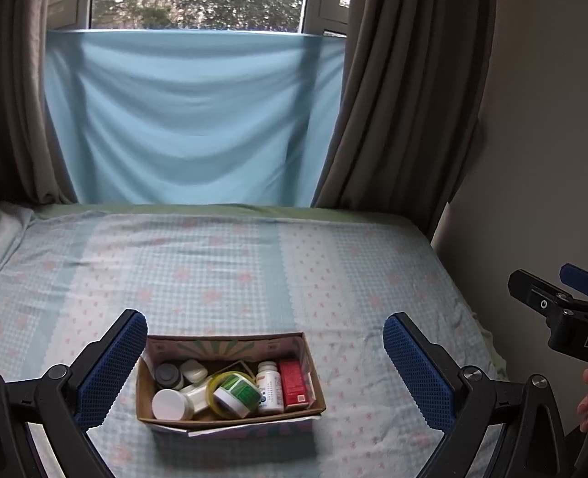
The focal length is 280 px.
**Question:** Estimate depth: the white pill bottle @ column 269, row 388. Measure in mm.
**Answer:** 491 mm

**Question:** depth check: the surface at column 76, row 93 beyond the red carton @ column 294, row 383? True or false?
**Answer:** True

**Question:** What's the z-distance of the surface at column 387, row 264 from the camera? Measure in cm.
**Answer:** 89.7 cm

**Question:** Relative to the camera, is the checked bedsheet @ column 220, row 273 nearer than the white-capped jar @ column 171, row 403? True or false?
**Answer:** False

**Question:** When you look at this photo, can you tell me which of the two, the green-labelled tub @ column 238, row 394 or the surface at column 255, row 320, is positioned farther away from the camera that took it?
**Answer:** The surface at column 255, row 320

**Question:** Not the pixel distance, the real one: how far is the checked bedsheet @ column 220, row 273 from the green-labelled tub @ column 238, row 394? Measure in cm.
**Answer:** 38.2 cm

